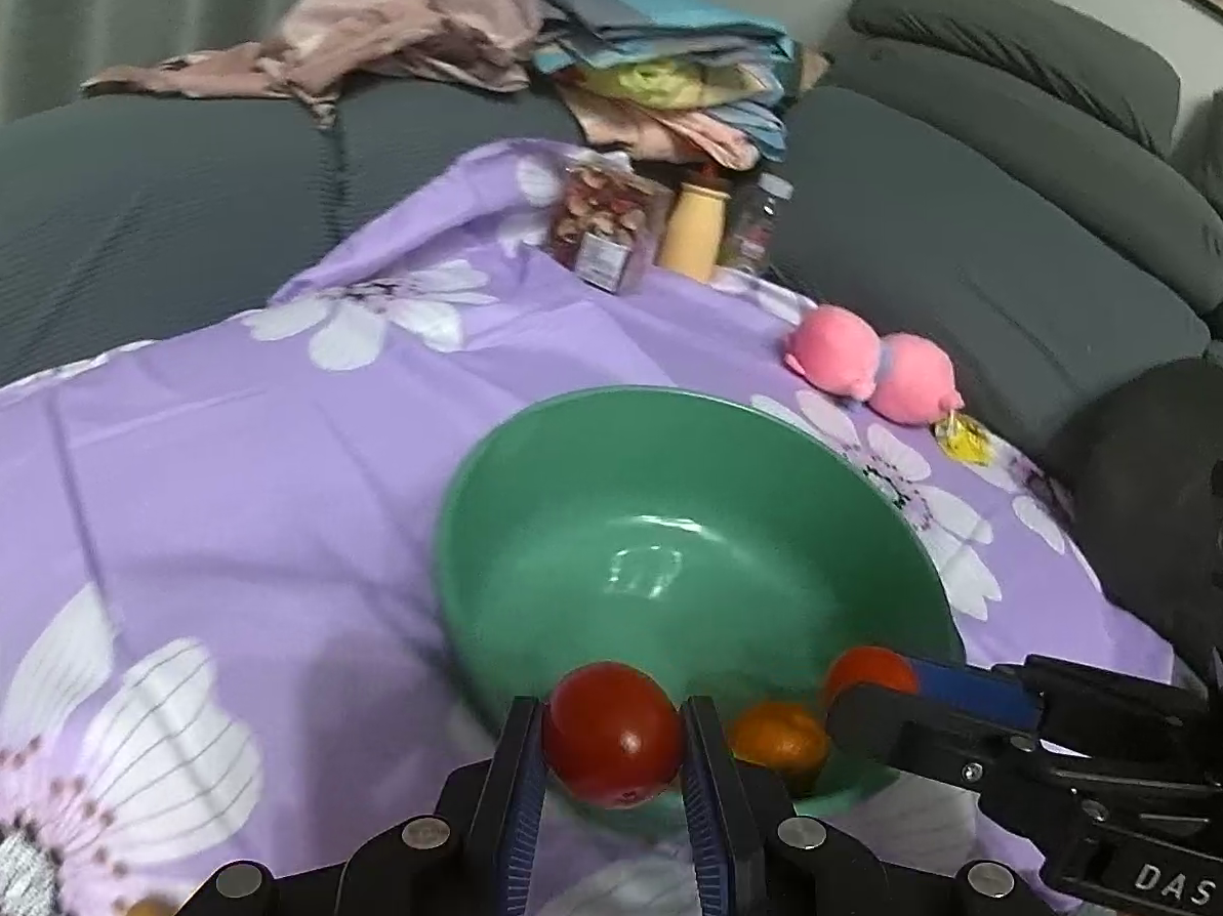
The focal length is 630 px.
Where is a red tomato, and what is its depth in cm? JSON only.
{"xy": [612, 735], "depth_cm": 10.8}
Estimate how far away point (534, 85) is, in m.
0.548
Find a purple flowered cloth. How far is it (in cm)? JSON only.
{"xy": [161, 487], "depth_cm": 28.0}
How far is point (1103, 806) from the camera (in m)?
0.093
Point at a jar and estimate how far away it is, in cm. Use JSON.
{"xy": [607, 225], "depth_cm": 55.2}
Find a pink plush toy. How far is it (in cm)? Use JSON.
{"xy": [868, 364], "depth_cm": 54.2}
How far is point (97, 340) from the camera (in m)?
0.362
